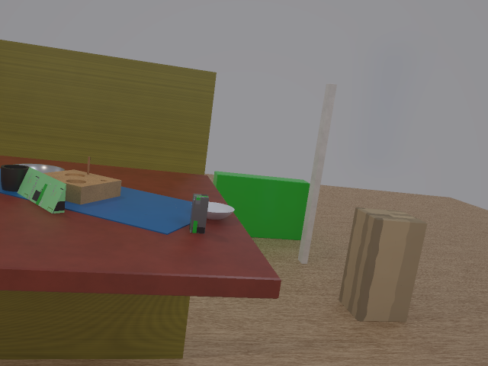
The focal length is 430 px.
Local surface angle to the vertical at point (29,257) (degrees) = 90
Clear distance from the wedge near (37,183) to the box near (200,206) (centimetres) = 20.1
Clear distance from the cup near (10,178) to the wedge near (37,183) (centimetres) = 0.5
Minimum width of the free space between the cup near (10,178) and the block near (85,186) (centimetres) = 0.5
